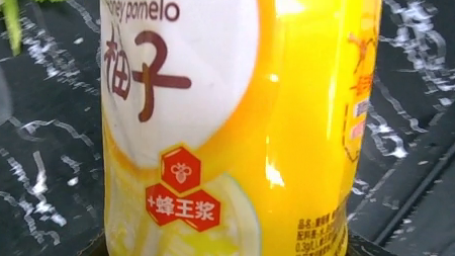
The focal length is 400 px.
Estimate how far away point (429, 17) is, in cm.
43.9
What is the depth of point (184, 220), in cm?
7.2
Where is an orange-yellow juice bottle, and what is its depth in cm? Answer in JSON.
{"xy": [240, 21], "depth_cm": 6.3}
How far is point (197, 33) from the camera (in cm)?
6.4
